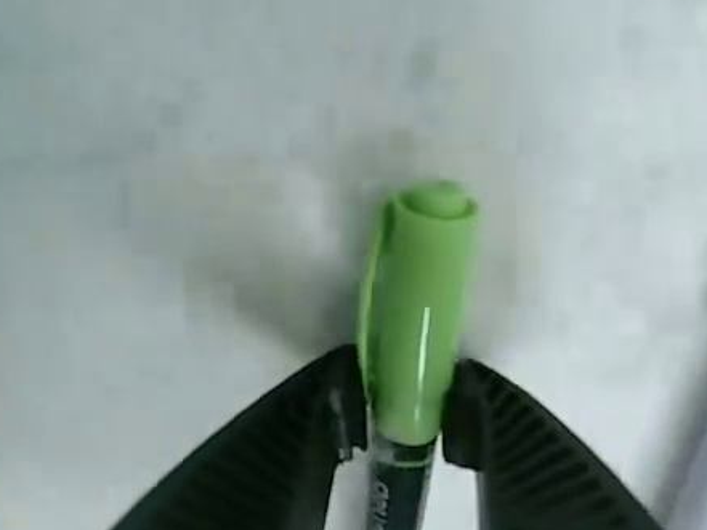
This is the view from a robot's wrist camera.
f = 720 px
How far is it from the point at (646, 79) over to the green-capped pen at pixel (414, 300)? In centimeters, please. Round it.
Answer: Around 5 cm
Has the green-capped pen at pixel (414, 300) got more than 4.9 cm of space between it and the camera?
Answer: Yes
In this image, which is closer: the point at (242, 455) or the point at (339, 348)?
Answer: The point at (242, 455)
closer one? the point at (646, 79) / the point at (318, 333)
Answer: The point at (646, 79)
